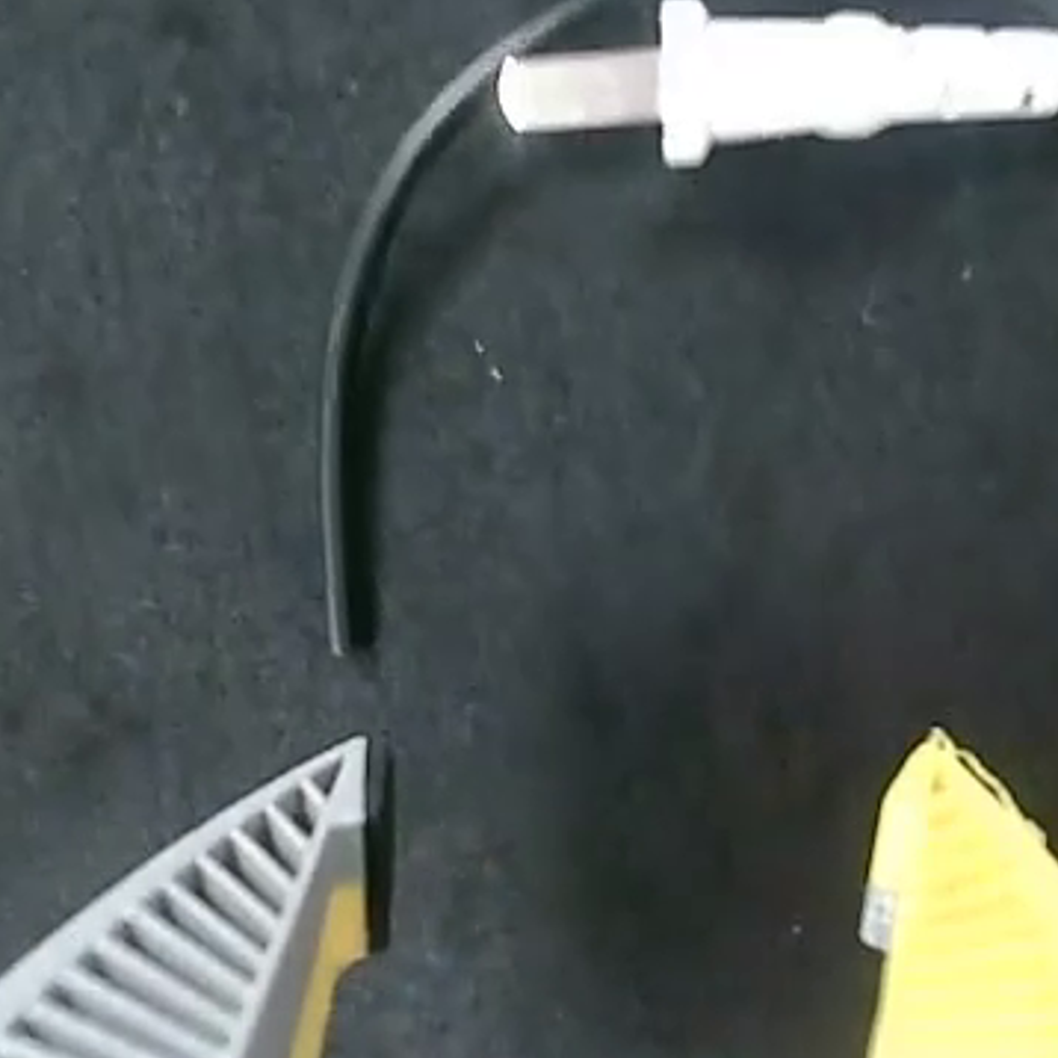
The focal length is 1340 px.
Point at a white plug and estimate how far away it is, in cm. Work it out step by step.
Location: (849, 72)
Opposite edges: (505, 67), (1052, 114)
Size in pixels = √((1052 − 505)² + (114 − 67)²) = 549 px
Real size ≈ 5.4 cm
Distance from the camera = focal length × real size ÷ size in pixels = 1340 × 5.4 ÷ 549 = 13.2 cm
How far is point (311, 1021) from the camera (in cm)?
10.4
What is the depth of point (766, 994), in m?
0.137
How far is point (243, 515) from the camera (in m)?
0.160
